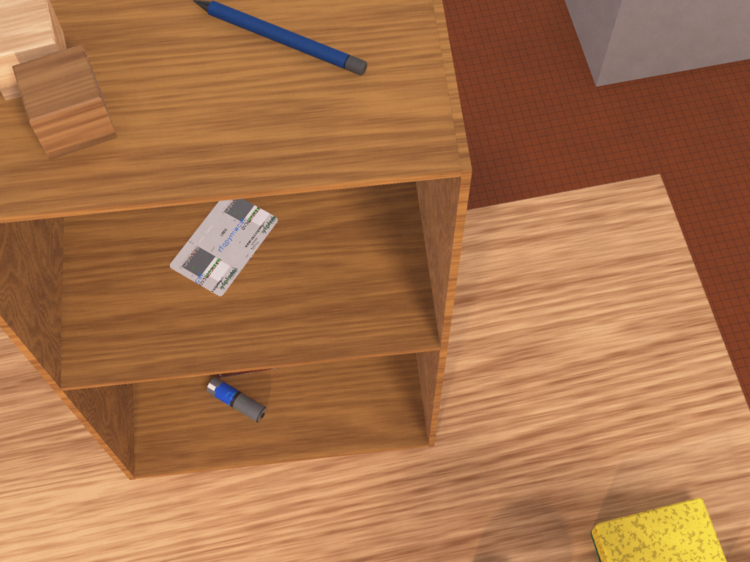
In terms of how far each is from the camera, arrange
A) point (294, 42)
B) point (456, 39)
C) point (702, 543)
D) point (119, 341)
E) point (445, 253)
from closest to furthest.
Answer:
point (294, 42) < point (445, 253) < point (119, 341) < point (702, 543) < point (456, 39)

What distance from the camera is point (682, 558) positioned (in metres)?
1.01

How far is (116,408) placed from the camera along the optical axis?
1028 mm

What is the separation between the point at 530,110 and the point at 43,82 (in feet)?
5.46

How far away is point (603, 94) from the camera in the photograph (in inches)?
85.39

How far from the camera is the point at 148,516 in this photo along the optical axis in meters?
1.07

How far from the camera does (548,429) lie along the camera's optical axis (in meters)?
1.10

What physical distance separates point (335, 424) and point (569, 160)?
3.789 feet

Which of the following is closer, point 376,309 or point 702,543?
point 376,309

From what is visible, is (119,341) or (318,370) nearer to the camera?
(119,341)

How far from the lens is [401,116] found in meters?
0.62

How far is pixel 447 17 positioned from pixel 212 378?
1355 mm

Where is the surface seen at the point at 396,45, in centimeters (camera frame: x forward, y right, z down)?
(64.3, 1.3, -14.4)

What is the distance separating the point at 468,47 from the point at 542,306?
46.51 inches

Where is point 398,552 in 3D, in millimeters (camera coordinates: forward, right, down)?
(1050, 24, 270)

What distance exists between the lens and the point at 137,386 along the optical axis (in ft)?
3.68

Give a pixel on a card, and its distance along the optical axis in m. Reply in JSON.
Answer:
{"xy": [223, 244], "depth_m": 0.889}

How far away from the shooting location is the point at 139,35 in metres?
0.65

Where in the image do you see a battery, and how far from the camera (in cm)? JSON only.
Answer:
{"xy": [236, 399], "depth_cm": 109.6}
